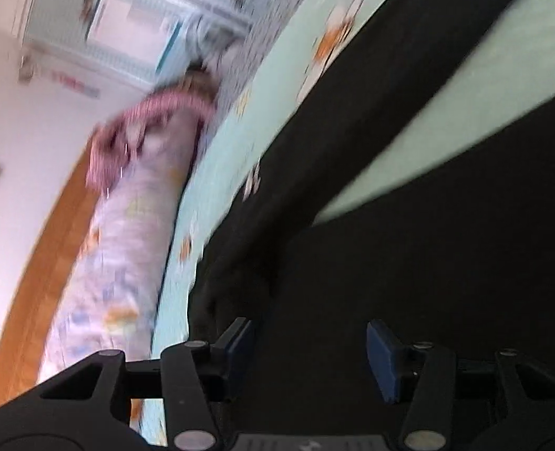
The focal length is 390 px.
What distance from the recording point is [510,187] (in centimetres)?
13.7

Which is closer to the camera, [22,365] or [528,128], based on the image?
[528,128]

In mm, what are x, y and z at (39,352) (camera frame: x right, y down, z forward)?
(-866, 443, 1168)

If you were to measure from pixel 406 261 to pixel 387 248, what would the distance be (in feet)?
0.064

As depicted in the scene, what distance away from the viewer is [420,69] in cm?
21.1

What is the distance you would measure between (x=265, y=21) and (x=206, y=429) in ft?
4.394

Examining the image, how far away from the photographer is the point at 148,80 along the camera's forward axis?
8.429ft

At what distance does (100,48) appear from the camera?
2369 millimetres

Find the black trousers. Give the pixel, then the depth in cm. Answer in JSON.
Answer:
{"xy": [495, 290], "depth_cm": 12.9}

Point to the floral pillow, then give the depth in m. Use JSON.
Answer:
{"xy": [126, 233], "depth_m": 1.041}

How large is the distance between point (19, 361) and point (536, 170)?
149.9 cm

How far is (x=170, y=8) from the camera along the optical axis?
85.53 inches

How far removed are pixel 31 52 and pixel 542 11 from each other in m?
2.975

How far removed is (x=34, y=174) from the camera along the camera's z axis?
1.730 m

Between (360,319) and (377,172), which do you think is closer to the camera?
(360,319)

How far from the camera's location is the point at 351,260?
0.229 m

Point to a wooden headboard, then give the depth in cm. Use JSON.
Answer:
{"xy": [33, 280], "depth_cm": 131.0}

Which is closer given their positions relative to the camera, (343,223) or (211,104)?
(343,223)

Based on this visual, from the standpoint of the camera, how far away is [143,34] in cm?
230.5

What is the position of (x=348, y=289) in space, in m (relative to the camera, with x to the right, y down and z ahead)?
(0.040, 0.037, 0.219)
